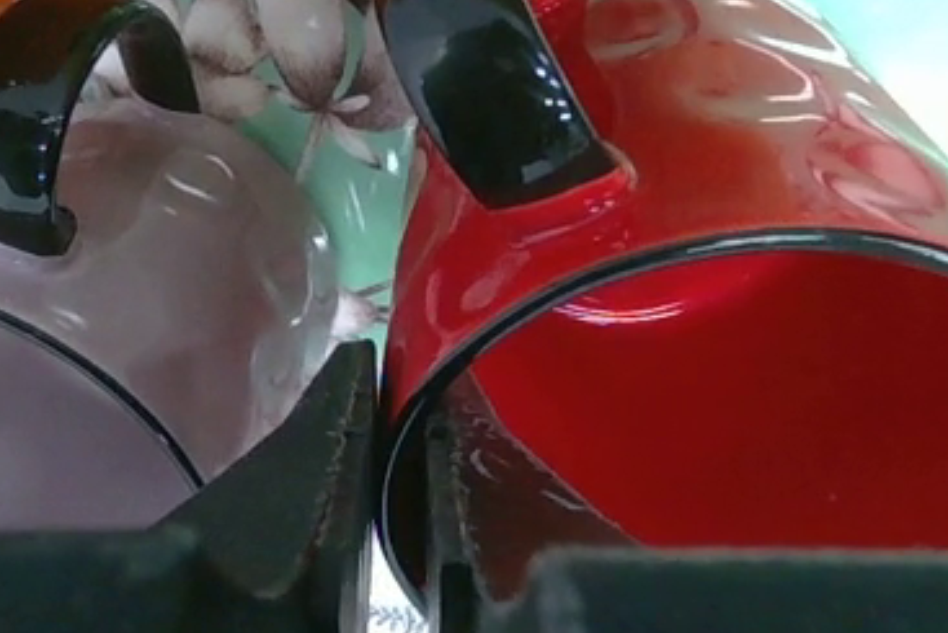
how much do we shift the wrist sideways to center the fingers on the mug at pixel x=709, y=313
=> Estimate: 0.055 m to the right.
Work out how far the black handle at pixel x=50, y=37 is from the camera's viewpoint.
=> Roughly 0.135 m.
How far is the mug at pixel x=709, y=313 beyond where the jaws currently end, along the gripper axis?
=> 0.026 m from the fingertips.
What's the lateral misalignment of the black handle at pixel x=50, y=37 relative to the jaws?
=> Maybe 0.047 m to the left.
